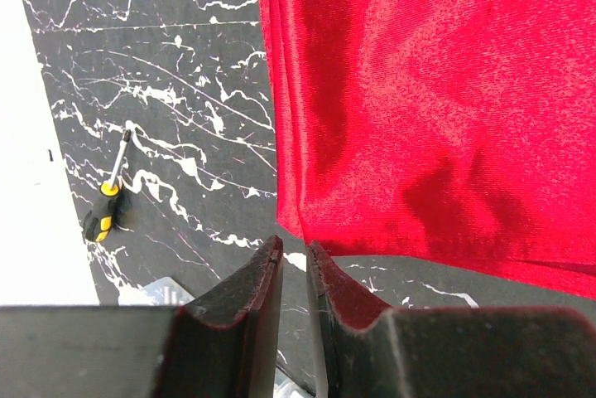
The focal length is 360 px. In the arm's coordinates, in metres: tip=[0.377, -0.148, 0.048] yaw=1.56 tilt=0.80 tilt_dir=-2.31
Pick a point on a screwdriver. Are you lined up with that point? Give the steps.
Screwdriver: at (104, 211)
Where the gripper would land if it went straight down: (313, 233)
Gap right in the image ≈ -0.253 m
Gap up in the image ≈ -0.062 m, after correcting for the viewing angle (in raw pixels, the point is above the landing spot)
Image right, in the arm's axes = (cos(yaw), sin(yaw)) = (cos(1.56), sin(1.56)) = (0.011, 1.000)
Image up, in the arm's axes = (-sin(yaw), cos(yaw)) = (-1.000, 0.011)
Move = gap right · image right + gap up · image up = -0.253 · (0.011, 1.000) + (-0.062) · (-1.000, 0.011) = (0.059, -0.254) m
Goal = tip + move = (0.377, -0.148) + (0.059, -0.254) = (0.436, -0.402) m
Length of the move = √(0.059² + (-0.254)²) = 0.261 m
Lined up (within 0.02 m)? 0.261 ≥ 0.02, so no
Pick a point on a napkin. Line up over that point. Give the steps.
Napkin: at (466, 124)
Where the gripper would land if it went straight down: (313, 233)
Gap right in the image ≈ 0.052 m
Gap up in the image ≈ 0.051 m
Image right, in the arm's axes = (cos(yaw), sin(yaw)) = (cos(1.56), sin(1.56)) = (0.011, 1.000)
Image up, in the arm's axes = (-sin(yaw), cos(yaw)) = (-1.000, 0.011)
Move = gap right · image right + gap up · image up = 0.052 · (0.011, 1.000) + 0.051 · (-1.000, 0.011) = (-0.050, 0.053) m
Goal = tip + move = (0.377, -0.148) + (-0.050, 0.053) = (0.327, -0.095) m
Length of the move = √((-0.050)² + 0.053²) = 0.073 m
Lined up to begin with (within 0.02 m)? 0.073 ≥ 0.02, so no
